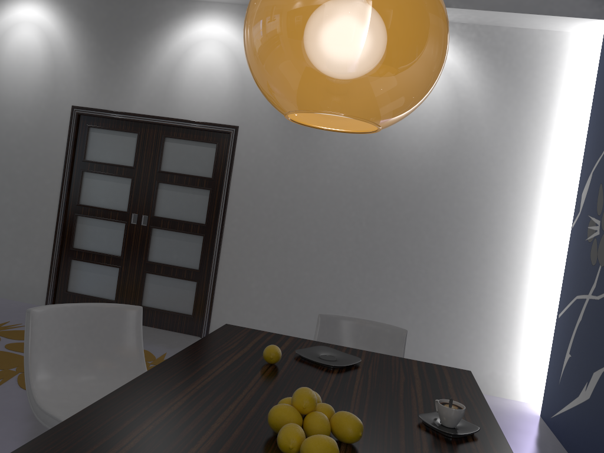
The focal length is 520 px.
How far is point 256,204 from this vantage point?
4942 millimetres

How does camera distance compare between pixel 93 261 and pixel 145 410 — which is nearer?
pixel 145 410

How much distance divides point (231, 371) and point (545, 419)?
3308 mm

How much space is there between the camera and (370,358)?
223cm

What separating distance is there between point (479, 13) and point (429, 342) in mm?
2847

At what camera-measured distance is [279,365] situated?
1.94m

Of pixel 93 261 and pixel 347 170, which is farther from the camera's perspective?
pixel 93 261

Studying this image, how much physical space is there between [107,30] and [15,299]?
2.89 meters

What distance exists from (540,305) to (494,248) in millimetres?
621

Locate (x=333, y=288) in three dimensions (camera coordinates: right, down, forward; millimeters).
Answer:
(291, 568, 4817)

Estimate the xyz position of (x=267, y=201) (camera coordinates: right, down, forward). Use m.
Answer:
(-0.32, -0.24, 4.92)

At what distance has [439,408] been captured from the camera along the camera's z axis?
1564mm

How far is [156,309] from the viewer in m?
5.14

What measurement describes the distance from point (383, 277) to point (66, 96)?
11.9 feet

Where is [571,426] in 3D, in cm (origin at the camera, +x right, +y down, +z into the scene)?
(184, 136, 356)

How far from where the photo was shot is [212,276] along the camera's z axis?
5.01 meters

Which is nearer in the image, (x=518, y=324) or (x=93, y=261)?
(x=518, y=324)

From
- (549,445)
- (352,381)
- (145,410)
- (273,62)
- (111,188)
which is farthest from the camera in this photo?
(111,188)

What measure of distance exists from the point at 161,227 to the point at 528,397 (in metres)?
3.69

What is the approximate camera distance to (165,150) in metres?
5.14

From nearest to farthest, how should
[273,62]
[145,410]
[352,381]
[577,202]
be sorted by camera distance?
[273,62]
[145,410]
[352,381]
[577,202]

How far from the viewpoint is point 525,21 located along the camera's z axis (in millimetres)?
4380

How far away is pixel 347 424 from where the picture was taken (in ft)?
4.37
